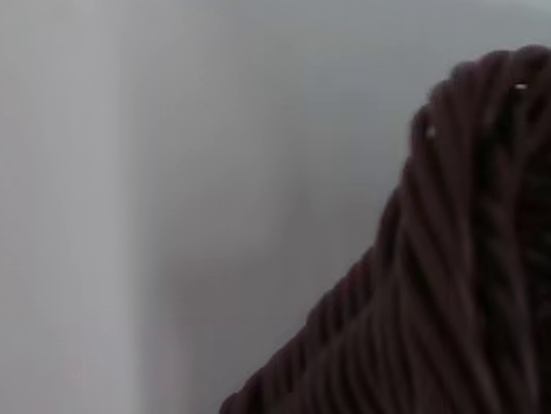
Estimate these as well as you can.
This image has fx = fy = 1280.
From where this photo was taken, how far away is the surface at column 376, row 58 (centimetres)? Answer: 32.6
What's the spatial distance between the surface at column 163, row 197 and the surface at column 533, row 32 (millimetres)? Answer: 137
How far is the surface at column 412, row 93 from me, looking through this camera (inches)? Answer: 13.0
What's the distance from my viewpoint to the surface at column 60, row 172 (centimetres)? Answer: 26.3
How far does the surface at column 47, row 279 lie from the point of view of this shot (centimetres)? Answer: 25.3
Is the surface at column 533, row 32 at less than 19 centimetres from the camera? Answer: no
